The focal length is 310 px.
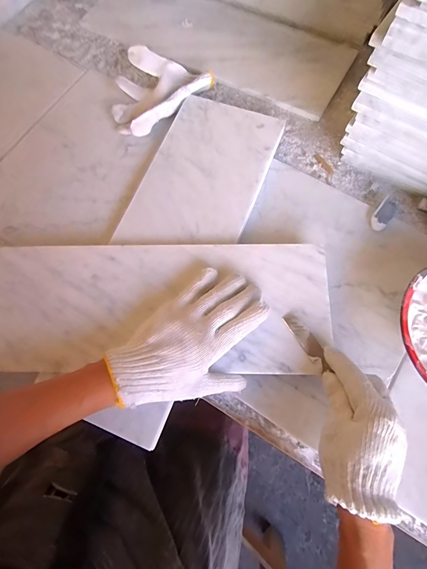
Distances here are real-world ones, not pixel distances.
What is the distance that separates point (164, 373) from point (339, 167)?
14.69 inches

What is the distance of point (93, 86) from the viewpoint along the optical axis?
503 mm

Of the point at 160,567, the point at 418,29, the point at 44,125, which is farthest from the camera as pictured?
the point at 44,125

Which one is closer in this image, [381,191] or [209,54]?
[381,191]

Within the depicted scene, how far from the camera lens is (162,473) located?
456 millimetres

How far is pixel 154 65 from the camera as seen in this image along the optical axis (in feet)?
1.542

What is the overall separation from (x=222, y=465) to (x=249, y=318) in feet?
1.068

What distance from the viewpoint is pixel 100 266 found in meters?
0.379

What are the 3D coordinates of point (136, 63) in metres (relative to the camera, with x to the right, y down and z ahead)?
(-0.114, -0.326, 0.461)

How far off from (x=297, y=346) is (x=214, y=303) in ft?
0.337

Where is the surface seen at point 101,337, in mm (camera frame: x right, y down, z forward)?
(-128, 60, 360)

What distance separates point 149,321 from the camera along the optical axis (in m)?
0.338

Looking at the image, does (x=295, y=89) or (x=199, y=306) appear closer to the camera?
(x=199, y=306)

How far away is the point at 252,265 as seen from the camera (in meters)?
0.372

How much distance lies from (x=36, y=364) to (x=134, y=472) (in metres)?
0.199

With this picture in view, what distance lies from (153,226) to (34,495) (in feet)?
1.151

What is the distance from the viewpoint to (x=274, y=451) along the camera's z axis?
106.9 cm

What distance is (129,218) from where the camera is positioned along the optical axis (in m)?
0.408

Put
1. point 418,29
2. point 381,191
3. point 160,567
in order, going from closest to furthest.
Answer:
point 418,29, point 160,567, point 381,191

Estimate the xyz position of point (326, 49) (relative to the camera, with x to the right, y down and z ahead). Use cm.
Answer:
(18.9, -39.2, 52.2)

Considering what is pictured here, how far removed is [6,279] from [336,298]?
16.16 inches

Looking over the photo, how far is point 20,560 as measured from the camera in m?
0.286

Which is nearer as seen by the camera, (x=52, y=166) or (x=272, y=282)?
(x=272, y=282)
